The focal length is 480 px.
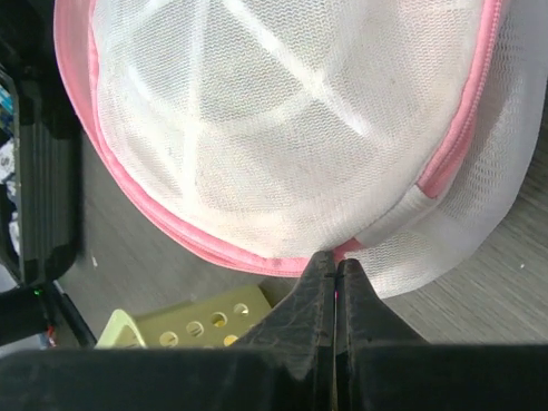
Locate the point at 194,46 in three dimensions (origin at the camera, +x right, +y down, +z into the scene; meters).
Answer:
(-0.022, -0.046, 0.143)

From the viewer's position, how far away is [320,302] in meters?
0.102

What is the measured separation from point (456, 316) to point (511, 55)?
11.9 centimetres

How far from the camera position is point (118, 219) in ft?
1.482

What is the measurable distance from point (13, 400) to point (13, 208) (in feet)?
1.762

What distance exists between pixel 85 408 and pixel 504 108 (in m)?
0.131

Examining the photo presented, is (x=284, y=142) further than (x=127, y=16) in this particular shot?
No

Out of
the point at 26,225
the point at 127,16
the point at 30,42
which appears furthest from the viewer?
the point at 26,225

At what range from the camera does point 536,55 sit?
0.435 ft

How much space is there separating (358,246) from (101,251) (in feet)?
1.331

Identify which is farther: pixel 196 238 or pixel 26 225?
pixel 26 225

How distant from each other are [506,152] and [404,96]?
0.130 ft

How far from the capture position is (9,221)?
0.527 metres

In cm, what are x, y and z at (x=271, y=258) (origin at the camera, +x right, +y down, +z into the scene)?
(0.0, 1.7, 15.5)

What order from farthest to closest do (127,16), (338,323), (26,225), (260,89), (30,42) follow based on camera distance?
(26,225)
(30,42)
(127,16)
(260,89)
(338,323)

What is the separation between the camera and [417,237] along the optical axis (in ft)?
0.497

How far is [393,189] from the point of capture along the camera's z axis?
128 millimetres

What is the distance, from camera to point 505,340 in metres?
0.186

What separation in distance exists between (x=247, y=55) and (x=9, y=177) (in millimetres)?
414

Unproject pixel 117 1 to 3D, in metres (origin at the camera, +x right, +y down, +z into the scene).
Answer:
(-0.049, -0.065, 0.163)

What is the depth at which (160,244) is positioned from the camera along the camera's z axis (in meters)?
0.399

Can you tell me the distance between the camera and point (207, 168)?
0.502 feet

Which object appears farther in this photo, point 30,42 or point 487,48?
point 30,42
